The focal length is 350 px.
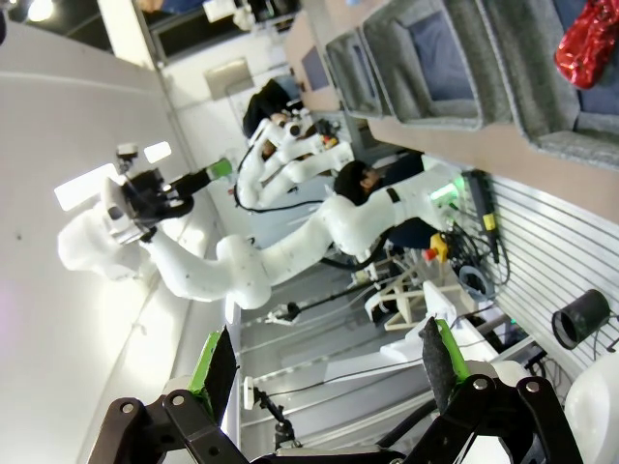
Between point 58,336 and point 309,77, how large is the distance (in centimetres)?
224.6

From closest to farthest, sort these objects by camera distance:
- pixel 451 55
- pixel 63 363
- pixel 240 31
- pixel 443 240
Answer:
pixel 451 55
pixel 443 240
pixel 63 363
pixel 240 31

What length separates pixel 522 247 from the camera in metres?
0.740

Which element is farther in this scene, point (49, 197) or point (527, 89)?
point (49, 197)

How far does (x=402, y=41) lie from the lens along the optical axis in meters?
0.590

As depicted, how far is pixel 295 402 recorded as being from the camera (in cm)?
349.4

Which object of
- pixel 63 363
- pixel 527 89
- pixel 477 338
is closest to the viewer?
pixel 527 89

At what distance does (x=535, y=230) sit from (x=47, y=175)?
2603 mm

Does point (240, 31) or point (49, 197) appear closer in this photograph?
point (49, 197)

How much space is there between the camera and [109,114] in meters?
3.057

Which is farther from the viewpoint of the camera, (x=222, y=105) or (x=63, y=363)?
(x=222, y=105)

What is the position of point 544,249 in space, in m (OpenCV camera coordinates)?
(0.522, 0.017, 0.657)

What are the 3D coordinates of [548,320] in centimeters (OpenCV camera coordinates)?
(58.6, 19.0, 70.0)

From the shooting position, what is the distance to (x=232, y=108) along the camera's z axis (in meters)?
5.293

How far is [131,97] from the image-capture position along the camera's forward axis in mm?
3686

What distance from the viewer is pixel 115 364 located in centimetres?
197.8

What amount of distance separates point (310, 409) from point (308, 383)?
0.322 m

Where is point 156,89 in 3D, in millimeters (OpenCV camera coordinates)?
(-2298, -2330, 4714)

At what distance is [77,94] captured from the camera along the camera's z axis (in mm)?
2509

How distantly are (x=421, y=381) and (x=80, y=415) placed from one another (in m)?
2.997

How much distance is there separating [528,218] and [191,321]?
129.81 inches

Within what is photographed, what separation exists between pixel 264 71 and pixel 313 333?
159.36 inches

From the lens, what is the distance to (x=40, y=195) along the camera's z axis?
1.775 metres
